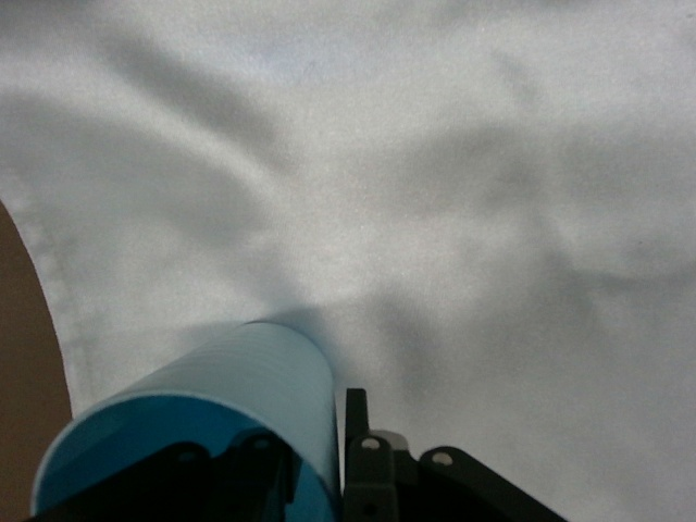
**Compared with the point at x=340, y=410, is the point at x=194, y=129 farther from the camera? (Y/N)**
N

**Compared with the point at x=260, y=382, is the point at x=400, y=384 farther from the camera? (Y/N)**
Y

**How far does the point at x=385, y=252 lie from the point of view of this shot? Reply in plain English.**
The depth is 0.172 meters.

**depth from camera for the point at x=372, y=315
Reply in plain English.**
About 0.177 meters.

**Tell me the distance between the point at x=194, y=129 and the point at x=372, y=315. Reply in plain English.**
The distance is about 0.101 meters.

**How far from the camera would you say the point at x=72, y=345 is? Reply in plain English.**
Looks like 0.181 meters.

